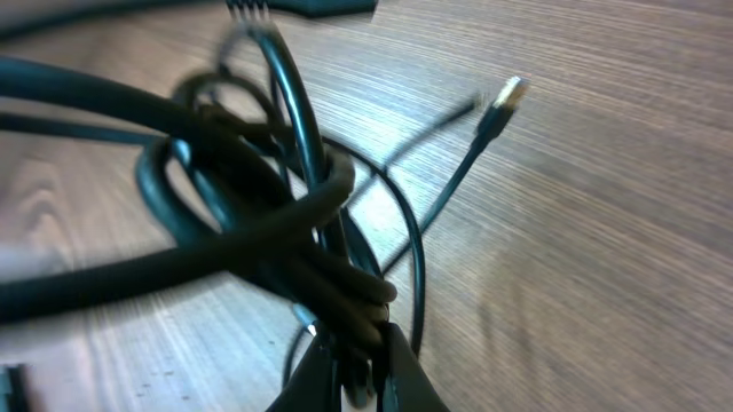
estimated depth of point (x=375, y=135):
32.0 cm
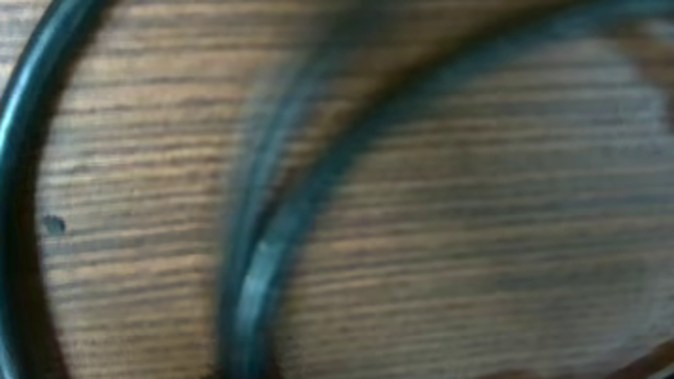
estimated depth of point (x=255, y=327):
9.5 cm
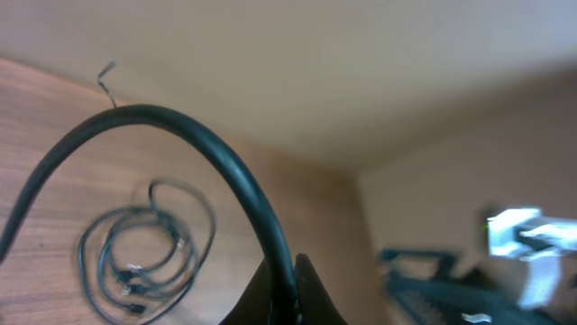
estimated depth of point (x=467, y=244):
79.9 cm
